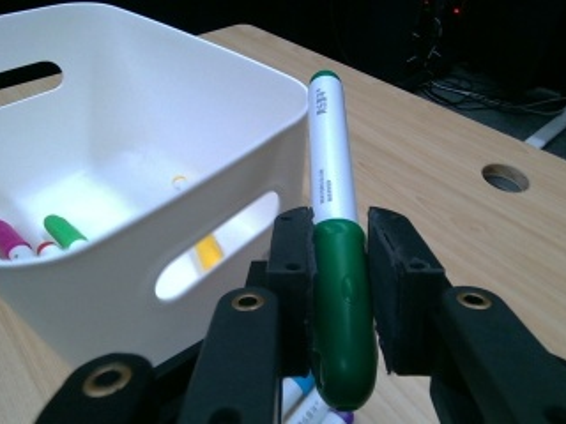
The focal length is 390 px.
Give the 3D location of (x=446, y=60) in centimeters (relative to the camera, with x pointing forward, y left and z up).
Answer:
(199.1, -87.4, 80.7)

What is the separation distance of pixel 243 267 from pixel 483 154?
336mm

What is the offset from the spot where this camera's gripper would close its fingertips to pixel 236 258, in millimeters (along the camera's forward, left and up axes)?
(105, 42, -20)

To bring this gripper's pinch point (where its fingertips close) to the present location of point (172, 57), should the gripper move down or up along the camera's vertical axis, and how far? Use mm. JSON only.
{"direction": "up", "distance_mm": 127}

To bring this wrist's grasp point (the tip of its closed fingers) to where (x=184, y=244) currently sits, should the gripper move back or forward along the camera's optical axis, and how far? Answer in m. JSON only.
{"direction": "forward", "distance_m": 0.064}

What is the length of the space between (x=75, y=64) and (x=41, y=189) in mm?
117

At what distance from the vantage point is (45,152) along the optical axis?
0.357 meters

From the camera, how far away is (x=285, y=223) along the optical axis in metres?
0.093

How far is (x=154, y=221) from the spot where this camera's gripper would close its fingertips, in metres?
0.077

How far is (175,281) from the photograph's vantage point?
302 millimetres

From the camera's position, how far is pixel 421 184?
389 millimetres

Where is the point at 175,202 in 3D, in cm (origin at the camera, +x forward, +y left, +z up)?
(15.5, 4.2, 0.4)

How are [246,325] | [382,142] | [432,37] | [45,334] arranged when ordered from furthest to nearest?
[432,37]
[382,142]
[45,334]
[246,325]

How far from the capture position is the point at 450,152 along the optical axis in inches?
16.91

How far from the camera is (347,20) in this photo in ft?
5.386

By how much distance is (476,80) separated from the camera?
202.6 centimetres

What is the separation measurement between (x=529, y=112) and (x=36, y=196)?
2.078 m

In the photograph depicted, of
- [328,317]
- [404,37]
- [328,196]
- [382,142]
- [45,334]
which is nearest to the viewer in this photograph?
[328,317]

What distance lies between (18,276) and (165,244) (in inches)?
2.00

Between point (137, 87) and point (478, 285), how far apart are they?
1.122 feet

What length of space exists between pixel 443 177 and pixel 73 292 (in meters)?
0.358

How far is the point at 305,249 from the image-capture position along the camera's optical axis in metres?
0.080

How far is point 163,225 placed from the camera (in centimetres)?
15.7

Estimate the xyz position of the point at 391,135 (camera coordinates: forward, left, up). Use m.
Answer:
(0.455, -0.131, 0.092)

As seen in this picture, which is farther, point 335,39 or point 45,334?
point 335,39

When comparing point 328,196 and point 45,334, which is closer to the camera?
point 328,196

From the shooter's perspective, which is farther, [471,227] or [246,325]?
[471,227]
